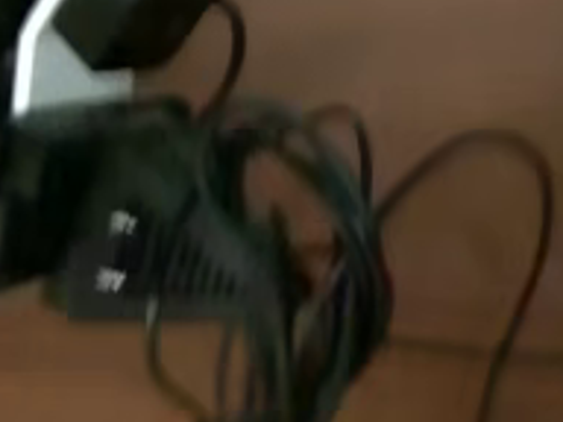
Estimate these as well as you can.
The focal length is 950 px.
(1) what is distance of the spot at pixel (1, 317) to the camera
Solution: It's roughly 62.4 centimeters from the lens.
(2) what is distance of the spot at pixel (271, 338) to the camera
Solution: It's roughly 30.5 centimeters from the lens.
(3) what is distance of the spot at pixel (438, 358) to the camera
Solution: It's roughly 42.8 centimeters from the lens.
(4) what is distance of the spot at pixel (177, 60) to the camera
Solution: It's roughly 70.0 centimeters from the lens.
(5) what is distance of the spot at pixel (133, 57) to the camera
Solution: It's roughly 32.0 centimeters from the lens.
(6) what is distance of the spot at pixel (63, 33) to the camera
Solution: It's roughly 31.2 centimeters from the lens.
